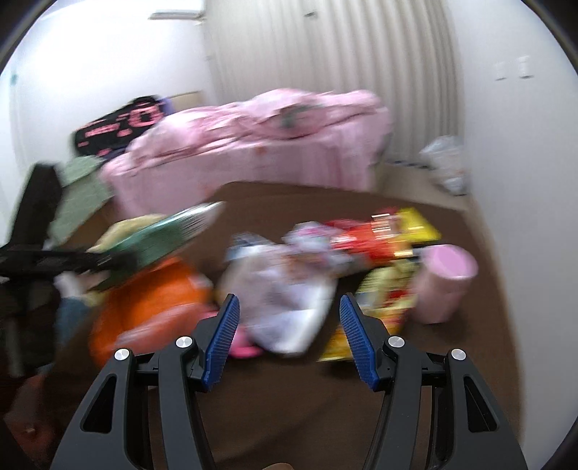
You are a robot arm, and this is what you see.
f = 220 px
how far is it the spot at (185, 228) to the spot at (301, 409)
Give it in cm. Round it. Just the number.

20

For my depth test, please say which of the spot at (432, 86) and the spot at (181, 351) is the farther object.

spot at (432, 86)

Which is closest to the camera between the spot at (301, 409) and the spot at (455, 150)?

spot at (301, 409)

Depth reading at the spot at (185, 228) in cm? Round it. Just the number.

21

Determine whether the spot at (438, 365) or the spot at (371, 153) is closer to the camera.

spot at (438, 365)

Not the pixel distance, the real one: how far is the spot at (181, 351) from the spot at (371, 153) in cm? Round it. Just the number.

97

